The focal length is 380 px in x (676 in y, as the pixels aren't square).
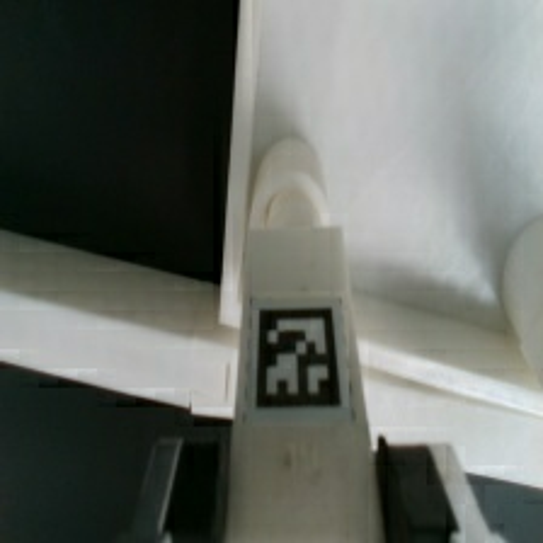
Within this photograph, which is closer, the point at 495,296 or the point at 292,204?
the point at 292,204

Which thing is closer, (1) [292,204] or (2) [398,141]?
(1) [292,204]

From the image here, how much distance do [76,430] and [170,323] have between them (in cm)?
8.7

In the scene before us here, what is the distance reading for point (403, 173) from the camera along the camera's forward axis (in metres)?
0.170

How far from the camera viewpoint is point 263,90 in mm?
164

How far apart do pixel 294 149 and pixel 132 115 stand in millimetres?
73

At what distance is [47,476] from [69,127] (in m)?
0.121

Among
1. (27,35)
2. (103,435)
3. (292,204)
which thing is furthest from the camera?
(103,435)

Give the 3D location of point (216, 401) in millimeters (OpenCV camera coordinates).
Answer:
(-26, 33, 170)

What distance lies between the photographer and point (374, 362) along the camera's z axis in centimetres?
17.0

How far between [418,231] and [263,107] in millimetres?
78

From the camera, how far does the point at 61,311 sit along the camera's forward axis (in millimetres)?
163

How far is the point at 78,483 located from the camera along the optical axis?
0.223 metres

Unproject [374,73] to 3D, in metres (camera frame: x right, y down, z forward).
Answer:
(0.041, -0.045, 0.160)

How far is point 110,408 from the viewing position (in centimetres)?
20.9

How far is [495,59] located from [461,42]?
0.049ft

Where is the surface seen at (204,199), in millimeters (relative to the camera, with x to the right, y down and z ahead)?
(-33, -18, 179)

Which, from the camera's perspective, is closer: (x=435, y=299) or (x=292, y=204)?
(x=292, y=204)

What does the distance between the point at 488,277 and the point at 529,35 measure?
0.061 m

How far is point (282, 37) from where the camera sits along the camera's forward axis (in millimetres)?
158

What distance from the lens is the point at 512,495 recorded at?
21.3cm

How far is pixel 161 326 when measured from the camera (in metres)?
0.166

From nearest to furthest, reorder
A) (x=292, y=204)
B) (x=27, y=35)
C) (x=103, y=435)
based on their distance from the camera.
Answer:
(x=292, y=204) → (x=27, y=35) → (x=103, y=435)
